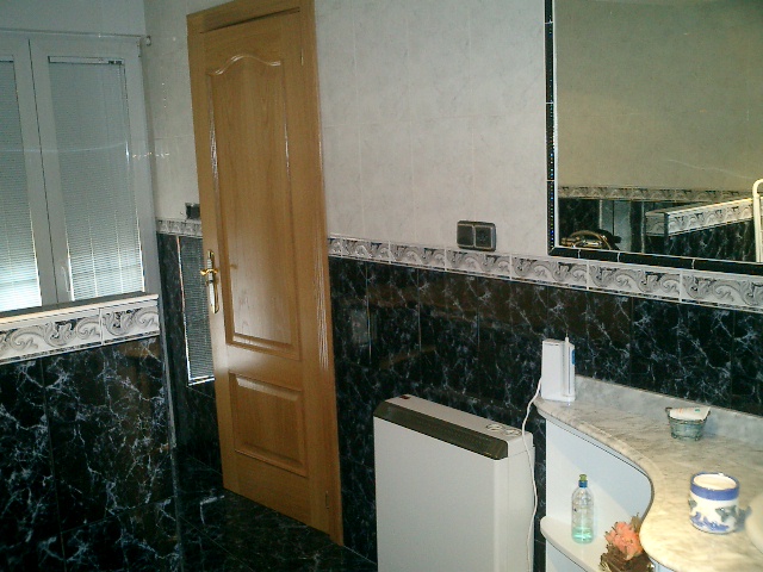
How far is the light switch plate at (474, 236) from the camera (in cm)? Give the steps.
Edges: (456, 236), (496, 236)
True size: about 11.6 cm
Size in pixels = 496 - 456 = 40 px
Focal length: about 790 px
Distance from the camera = focal length * true size / size in pixels = 790 * 11.6 / 40 = 229.1 cm
